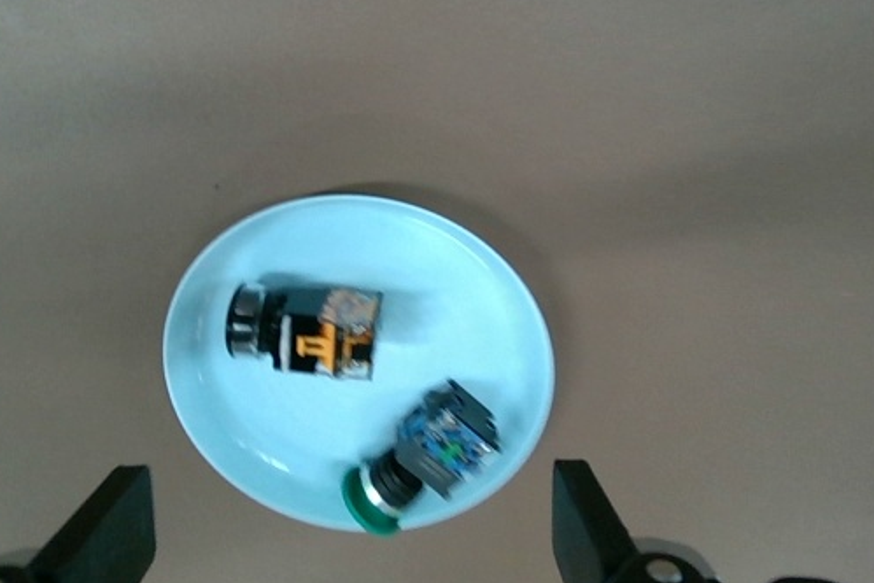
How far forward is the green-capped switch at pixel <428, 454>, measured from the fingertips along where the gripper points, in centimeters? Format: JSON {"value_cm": 15.0}
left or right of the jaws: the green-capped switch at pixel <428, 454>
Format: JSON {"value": "right"}
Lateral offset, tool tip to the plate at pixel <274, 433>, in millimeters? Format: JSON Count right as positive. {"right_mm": -55}
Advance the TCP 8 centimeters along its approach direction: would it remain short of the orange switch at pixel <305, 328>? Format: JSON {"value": true}
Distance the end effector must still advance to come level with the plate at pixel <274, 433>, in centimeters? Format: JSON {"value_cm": 18.1}
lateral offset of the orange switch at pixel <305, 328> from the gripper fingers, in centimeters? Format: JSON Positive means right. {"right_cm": -3.0}
